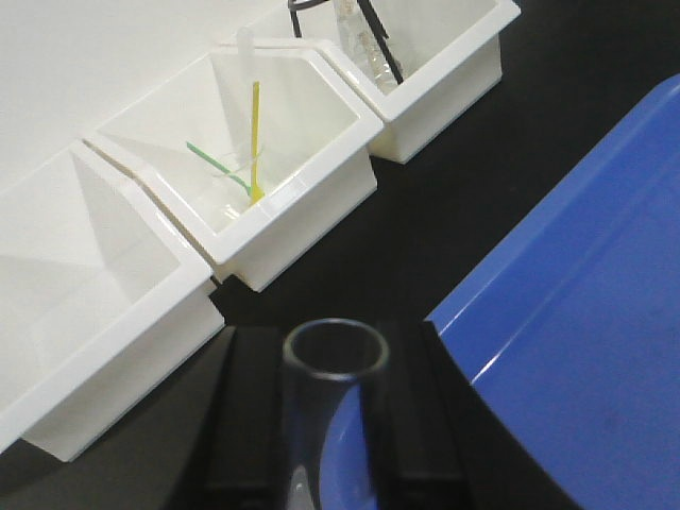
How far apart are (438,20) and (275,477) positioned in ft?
1.499

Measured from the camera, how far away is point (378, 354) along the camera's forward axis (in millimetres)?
94

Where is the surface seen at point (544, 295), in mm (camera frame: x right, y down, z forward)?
(112, 33, 269)

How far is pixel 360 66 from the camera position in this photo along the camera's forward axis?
453 mm

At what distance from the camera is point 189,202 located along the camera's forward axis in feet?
1.665

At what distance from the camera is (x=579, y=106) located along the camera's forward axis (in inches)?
15.34

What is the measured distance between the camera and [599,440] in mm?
212

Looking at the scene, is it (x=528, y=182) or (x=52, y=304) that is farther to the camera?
(x=52, y=304)

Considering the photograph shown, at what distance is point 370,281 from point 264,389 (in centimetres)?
26.1

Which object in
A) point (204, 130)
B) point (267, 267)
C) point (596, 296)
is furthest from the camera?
point (204, 130)

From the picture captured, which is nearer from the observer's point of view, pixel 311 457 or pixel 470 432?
pixel 470 432

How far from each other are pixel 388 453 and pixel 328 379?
0.69 inches

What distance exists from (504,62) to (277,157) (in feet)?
0.760

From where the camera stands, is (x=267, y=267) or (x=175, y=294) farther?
(x=267, y=267)

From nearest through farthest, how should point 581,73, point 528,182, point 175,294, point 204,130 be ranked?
point 175,294 → point 528,182 → point 581,73 → point 204,130

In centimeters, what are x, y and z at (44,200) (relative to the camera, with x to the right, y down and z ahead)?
(-24.7, -2.8, 46.0)

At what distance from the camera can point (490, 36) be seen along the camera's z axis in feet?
1.345

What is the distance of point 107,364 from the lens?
0.999ft

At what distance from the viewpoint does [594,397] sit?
22.5 centimetres

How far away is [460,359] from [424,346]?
0.165m

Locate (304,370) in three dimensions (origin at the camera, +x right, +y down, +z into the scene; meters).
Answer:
(-0.004, 0.025, 0.093)

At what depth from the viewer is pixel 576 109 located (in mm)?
389

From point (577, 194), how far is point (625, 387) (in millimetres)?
102
